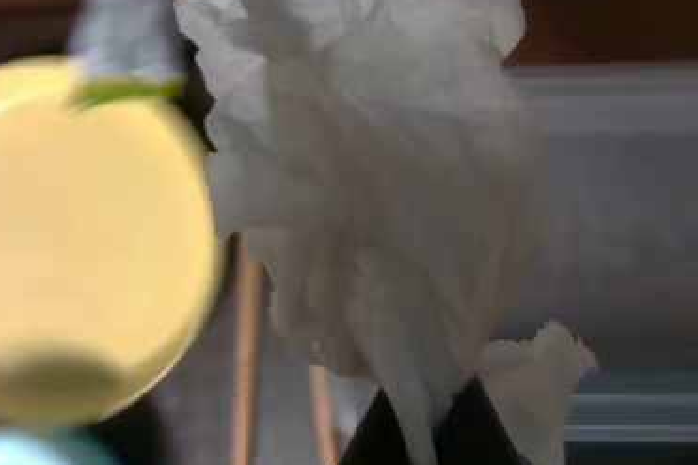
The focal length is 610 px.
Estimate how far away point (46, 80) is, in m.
0.31
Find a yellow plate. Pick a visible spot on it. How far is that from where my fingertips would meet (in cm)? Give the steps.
Where the fingertips would meet: at (422, 415), depth ≈ 9.5 cm
Yellow plate: at (38, 247), depth ≈ 32.4 cm
Forward = object depth - fingertip depth = 32.4 - 9.5 = 22.9 cm
Right of the fingertips ≈ -20.5 cm
Down from the fingertips ≈ -0.5 cm
Straight-line distance = √(forward² + right² + down²) = √(22.9² + (-20.5)² + (-0.5)²) = 30.7 cm
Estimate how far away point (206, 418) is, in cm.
32.0
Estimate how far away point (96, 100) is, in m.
0.29
